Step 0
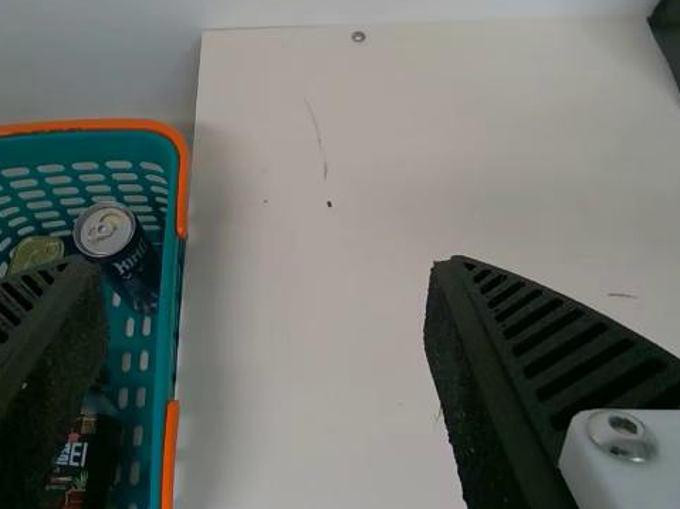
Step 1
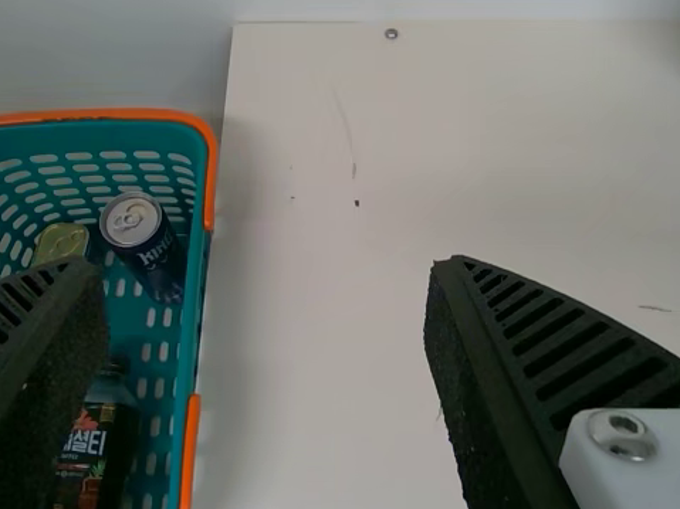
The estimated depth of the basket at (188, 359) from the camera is 37.4 cm.
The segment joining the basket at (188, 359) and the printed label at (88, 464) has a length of 18.8 cm.
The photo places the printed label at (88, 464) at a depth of 47.4 cm.
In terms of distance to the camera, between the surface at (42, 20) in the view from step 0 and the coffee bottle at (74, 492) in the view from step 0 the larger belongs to the surface at (42, 20) in the view from step 0.
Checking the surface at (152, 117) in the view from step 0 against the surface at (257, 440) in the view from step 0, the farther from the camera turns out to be the surface at (152, 117) in the view from step 0.
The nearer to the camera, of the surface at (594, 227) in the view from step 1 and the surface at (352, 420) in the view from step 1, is the surface at (352, 420) in the view from step 1.
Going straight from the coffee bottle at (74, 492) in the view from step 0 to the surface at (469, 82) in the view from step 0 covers 53.0 cm.
